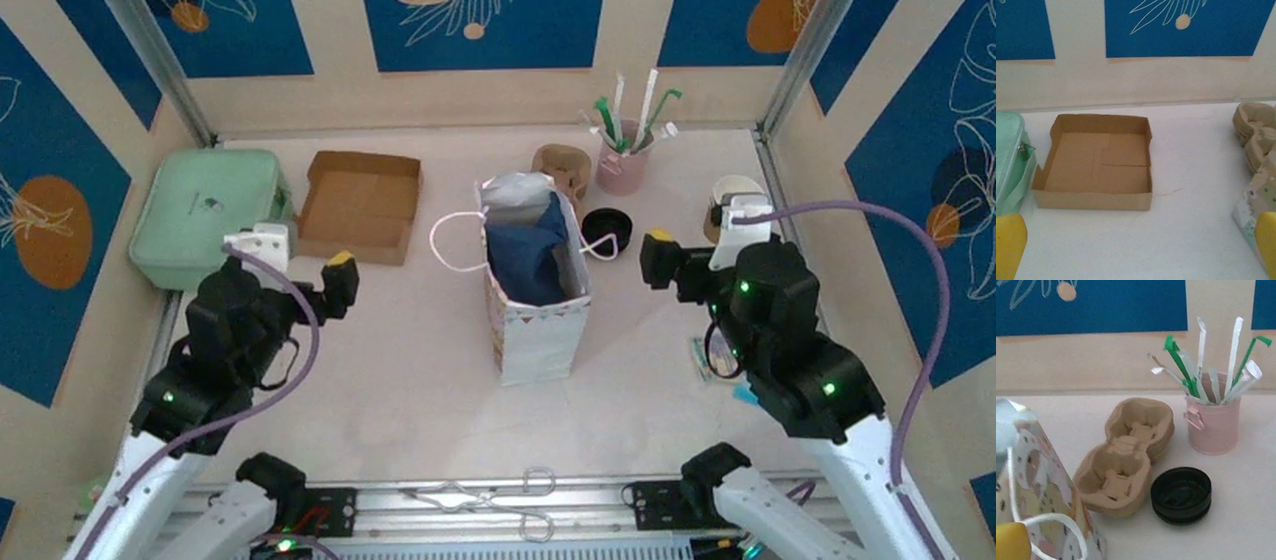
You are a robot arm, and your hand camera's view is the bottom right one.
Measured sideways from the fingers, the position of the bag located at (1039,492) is 119 mm to the left.
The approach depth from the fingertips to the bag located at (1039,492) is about 136 mm.
